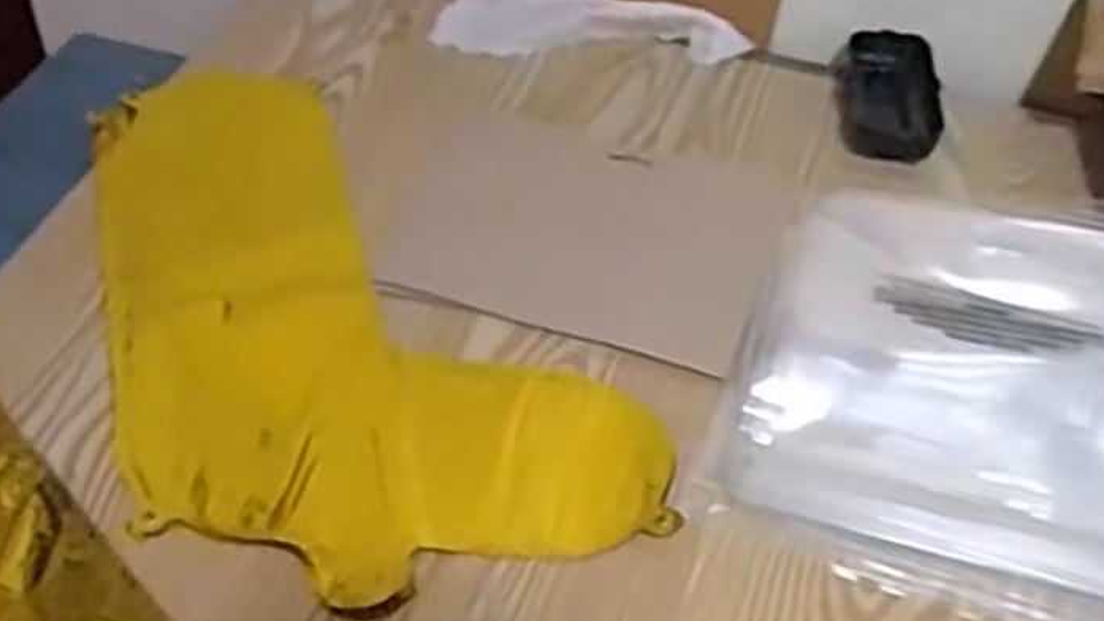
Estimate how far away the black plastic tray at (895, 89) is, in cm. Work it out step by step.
Edges: (890, 30), (890, 163)
True span ≈ 8.2 cm
Span in pixels = 163 - 30 = 133 px
Focal length ≈ 1210 px
Distance = focal length × true span / span in pixels = 1210 × 8.2 / 133 = 74.6 cm
